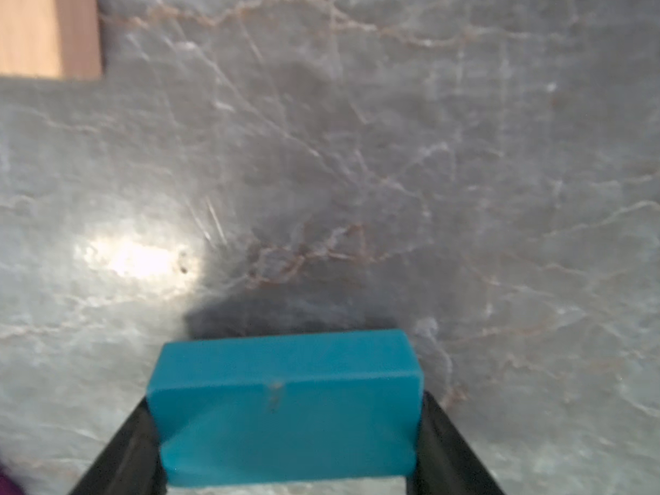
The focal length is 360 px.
The spot at (144, 97) has a depth from the camera of 7 cm.
From the viewpoint of this photo, the spot at (380, 315) is 10 cm away.
The camera is separated from the spot at (125, 365) by 10 cm.
Straight-line distance, the spot at (144, 97) to the spot at (257, 351): 6 cm.
From the spot at (125, 365) to the spot at (380, 315) it is 7 cm.
The photo places the spot at (257, 351) at a depth of 8 cm.
